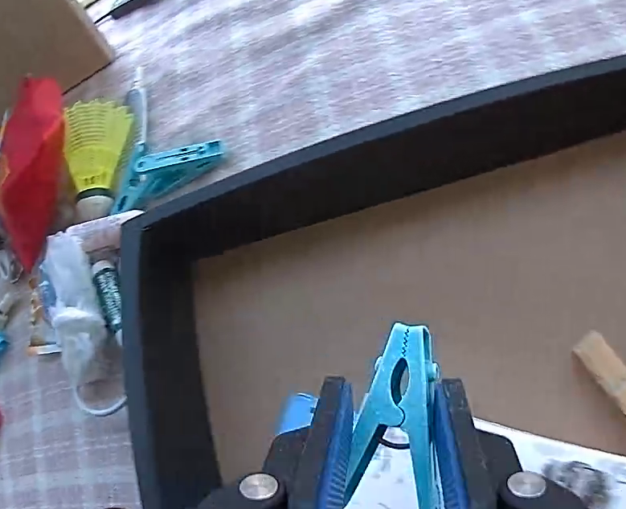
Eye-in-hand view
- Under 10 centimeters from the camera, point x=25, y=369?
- Nope.
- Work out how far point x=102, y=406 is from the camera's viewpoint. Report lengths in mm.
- Approximately 272 millimeters.
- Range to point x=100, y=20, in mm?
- Somewhere near 436 millimeters.
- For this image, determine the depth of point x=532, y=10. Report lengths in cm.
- 25.6 centimeters.
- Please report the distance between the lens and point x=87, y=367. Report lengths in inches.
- 10.1 inches from the camera.
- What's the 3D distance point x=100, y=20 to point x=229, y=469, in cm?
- ~44.0 centimeters
